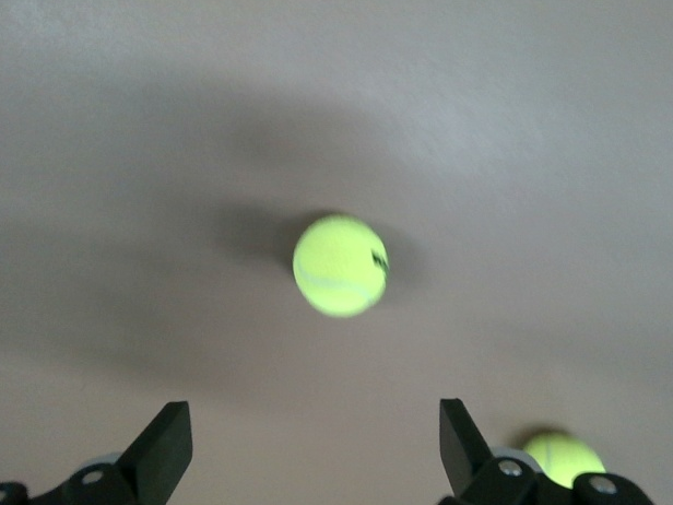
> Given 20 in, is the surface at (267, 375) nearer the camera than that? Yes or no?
Yes
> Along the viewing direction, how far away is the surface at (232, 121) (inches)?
About 12.2 in
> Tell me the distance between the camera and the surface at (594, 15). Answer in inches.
About 10.7 in
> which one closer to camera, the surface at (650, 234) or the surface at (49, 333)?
The surface at (650, 234)
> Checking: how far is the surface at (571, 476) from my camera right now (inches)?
About 12.8 in
